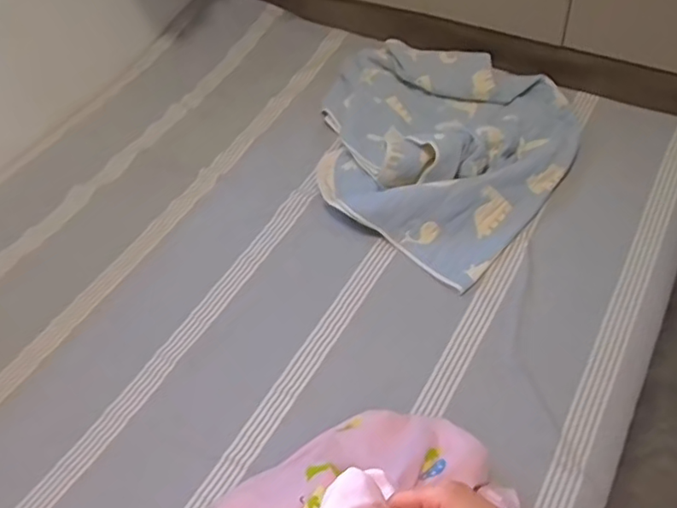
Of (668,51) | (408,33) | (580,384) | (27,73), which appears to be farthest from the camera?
(408,33)

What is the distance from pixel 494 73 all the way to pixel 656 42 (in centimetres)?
34.9

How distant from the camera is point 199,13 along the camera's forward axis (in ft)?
5.505

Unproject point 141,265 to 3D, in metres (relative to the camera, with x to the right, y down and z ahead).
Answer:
(-0.428, 0.024, 1.322)

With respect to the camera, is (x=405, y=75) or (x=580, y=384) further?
(x=405, y=75)

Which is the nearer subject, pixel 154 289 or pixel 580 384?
pixel 580 384

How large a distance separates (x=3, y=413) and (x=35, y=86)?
726 mm

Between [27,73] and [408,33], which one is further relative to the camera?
[408,33]

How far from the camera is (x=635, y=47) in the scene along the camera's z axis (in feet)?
4.186

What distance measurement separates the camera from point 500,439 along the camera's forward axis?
93.4 centimetres

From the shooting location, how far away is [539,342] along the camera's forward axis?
3.396 ft

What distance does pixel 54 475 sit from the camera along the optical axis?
102.9 cm

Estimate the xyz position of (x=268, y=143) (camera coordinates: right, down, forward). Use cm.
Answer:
(-15.8, -25.4, 137.3)

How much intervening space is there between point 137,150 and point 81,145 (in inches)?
6.37

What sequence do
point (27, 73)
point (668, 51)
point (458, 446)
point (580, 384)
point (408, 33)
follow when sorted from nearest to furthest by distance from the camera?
point (458, 446) < point (580, 384) < point (668, 51) < point (27, 73) < point (408, 33)

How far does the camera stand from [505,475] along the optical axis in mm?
908

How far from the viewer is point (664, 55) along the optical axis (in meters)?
1.255

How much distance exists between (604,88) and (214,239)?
0.954 m

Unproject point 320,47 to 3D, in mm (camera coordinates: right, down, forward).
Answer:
(-44, -553, 1584)

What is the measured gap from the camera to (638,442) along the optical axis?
1.280 metres

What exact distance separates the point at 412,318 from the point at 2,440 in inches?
32.67

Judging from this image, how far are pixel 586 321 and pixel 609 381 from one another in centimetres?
11.4

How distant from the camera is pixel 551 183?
122.4 centimetres
